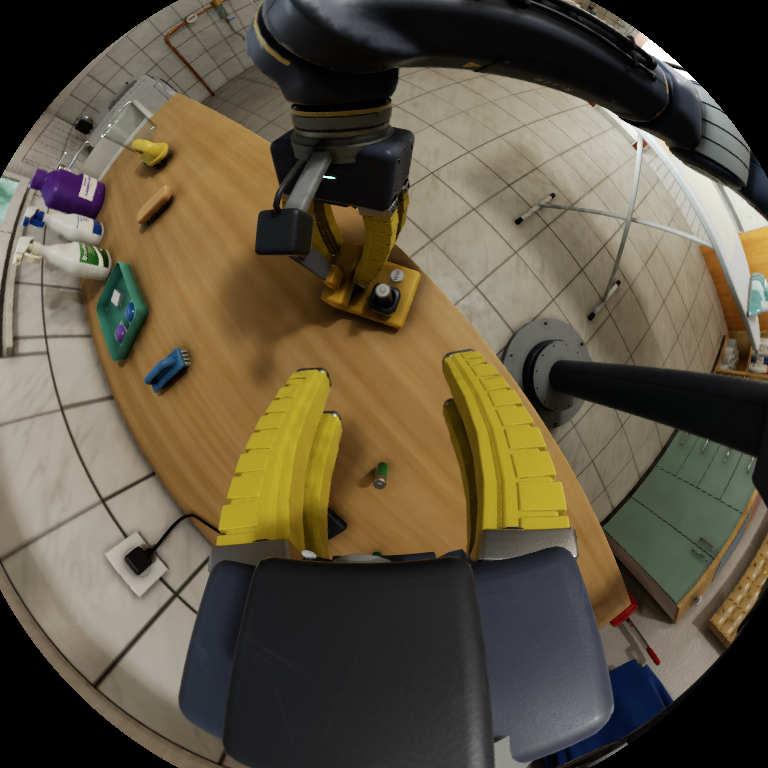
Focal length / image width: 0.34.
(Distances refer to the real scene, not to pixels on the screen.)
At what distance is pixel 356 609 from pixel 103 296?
2.258 ft

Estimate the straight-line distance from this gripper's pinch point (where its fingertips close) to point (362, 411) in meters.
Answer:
0.175

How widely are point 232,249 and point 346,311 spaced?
20.7 cm

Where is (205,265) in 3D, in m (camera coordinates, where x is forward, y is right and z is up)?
(0.309, -0.274, 0.182)

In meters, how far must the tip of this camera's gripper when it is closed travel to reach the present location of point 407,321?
0.177

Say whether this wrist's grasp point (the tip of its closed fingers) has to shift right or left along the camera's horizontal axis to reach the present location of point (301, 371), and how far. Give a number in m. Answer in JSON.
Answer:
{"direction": "left", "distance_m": 0.048}

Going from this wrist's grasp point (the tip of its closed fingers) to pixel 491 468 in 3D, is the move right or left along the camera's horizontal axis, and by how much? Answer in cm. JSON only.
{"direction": "right", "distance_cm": 2.9}

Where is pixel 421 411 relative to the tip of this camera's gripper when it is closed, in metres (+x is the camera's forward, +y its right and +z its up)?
(0.166, 0.042, -0.025)

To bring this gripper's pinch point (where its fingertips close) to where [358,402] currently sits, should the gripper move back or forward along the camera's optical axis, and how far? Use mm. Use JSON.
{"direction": "forward", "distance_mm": 170}

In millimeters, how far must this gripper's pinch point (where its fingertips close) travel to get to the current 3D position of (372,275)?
143

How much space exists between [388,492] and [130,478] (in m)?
0.485

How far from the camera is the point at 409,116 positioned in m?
0.984

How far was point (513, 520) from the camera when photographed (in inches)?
2.09

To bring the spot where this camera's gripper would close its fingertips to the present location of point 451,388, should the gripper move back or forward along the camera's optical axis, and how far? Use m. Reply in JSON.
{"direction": "back", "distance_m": 0.023}

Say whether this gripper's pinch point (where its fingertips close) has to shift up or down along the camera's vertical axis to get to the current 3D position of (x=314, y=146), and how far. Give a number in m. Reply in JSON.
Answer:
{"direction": "up", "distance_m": 0.135}

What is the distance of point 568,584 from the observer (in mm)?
32

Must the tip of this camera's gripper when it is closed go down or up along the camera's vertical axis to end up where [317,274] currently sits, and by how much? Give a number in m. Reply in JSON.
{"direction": "up", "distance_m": 0.101}

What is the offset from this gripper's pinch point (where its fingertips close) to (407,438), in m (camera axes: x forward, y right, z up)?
(0.171, 0.026, -0.059)

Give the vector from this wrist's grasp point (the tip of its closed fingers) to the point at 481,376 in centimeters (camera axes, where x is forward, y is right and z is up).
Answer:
(-3.6, 4.0, 1.1)

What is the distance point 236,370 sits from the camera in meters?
0.323
